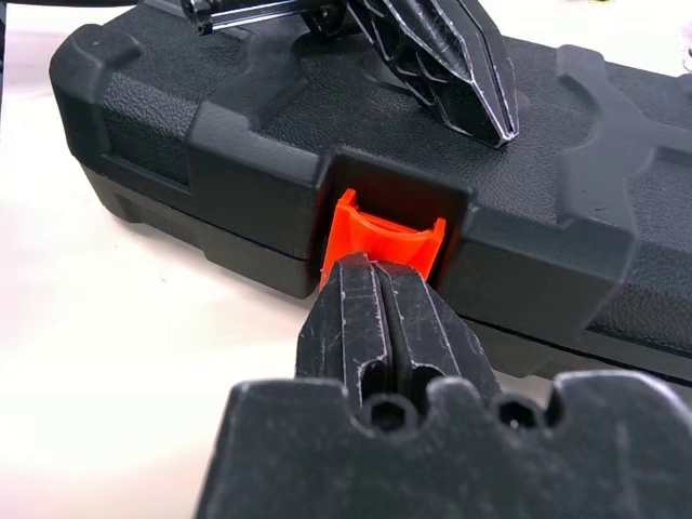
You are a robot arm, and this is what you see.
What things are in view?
A black plastic case with a bright orange-red latch, black gripper fingers in front of it, and another black robotic gripper above, on a pale surface.

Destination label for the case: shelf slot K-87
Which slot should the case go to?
The case should go to shelf slot K-87.

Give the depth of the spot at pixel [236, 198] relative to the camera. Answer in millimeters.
about 119 millimetres

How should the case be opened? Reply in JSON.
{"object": "black case", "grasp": "edge of the latch", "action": "pull the latch gently outward to release it, then lift the lid", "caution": "keep the case steady and avoid forcing the plastic"}

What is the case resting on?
A pale, whitish surface.

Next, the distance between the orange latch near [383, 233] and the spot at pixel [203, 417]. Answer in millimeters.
about 75 millimetres

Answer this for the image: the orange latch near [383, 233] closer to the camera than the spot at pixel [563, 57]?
yes

